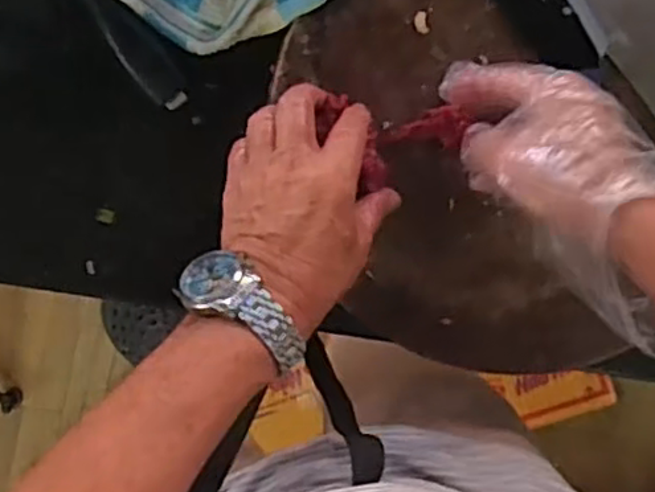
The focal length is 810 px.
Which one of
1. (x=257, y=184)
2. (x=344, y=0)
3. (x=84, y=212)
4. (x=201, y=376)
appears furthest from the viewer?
(x=84, y=212)

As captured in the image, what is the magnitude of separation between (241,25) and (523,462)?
33.5 centimetres

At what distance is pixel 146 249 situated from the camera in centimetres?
55.2

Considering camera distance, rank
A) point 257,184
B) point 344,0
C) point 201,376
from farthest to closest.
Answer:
point 344,0
point 257,184
point 201,376

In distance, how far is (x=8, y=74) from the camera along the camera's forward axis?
0.55 meters

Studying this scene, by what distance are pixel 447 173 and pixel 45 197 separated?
283mm

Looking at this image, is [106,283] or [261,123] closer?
[261,123]

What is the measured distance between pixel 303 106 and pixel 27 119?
21.7cm

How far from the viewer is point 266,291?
1.392ft

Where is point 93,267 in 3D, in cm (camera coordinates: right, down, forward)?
(-16.5, 1.5, 56.1)

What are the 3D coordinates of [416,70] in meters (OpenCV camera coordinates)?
(0.058, -0.117, 0.534)

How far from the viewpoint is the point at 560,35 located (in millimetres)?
529

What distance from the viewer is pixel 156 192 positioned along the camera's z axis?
0.55 meters

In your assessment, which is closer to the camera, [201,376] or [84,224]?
[201,376]

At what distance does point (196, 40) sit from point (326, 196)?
0.538ft

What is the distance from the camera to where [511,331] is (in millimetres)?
573

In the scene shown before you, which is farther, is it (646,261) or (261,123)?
(261,123)

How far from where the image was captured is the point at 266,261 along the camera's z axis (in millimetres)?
436

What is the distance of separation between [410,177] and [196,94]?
15.5cm

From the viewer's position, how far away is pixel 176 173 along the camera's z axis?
54.6 cm

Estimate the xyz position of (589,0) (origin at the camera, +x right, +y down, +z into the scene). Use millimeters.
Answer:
(170, -161, 529)

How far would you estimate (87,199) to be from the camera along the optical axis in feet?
1.84

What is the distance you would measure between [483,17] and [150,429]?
336 mm
